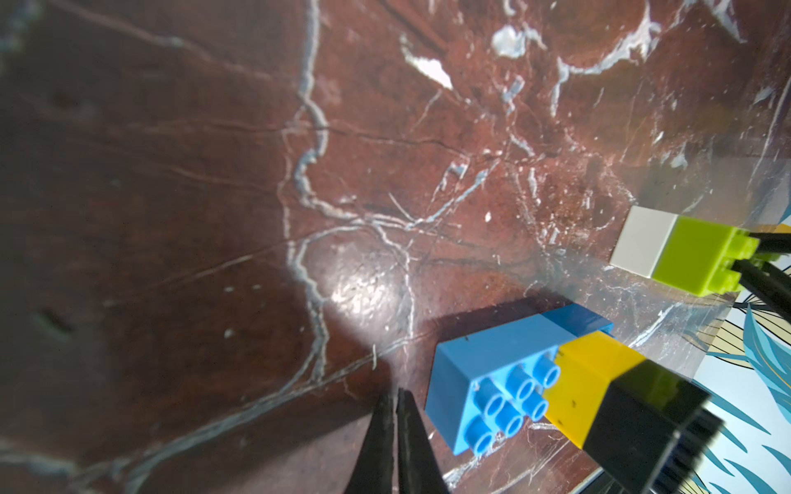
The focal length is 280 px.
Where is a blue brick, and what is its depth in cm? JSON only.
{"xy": [492, 373], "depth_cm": 9.3}
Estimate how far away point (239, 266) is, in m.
0.062
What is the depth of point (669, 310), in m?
0.255
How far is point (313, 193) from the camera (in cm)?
6.5
